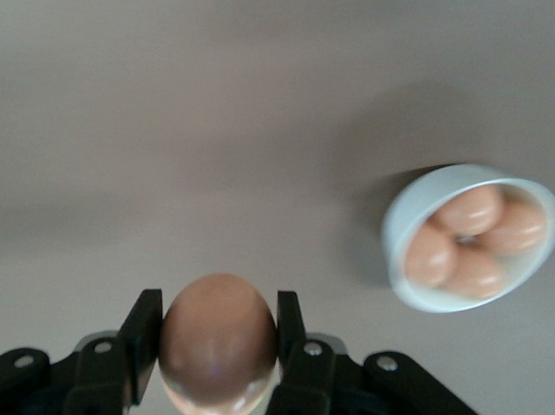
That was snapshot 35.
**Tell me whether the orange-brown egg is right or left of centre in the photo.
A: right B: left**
A

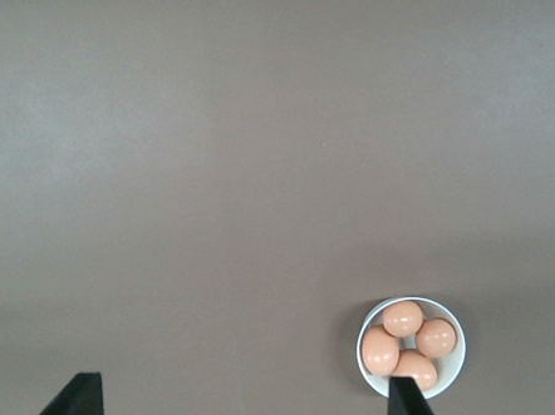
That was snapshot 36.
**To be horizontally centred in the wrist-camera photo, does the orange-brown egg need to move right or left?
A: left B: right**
A

